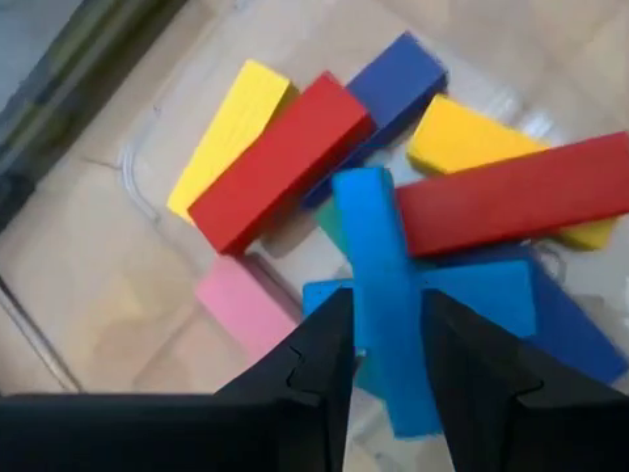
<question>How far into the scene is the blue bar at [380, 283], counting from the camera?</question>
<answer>~0.120m.</answer>
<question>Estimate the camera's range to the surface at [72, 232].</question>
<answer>~0.224m.</answer>
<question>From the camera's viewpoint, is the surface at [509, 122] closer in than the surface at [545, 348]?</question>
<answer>No.</answer>
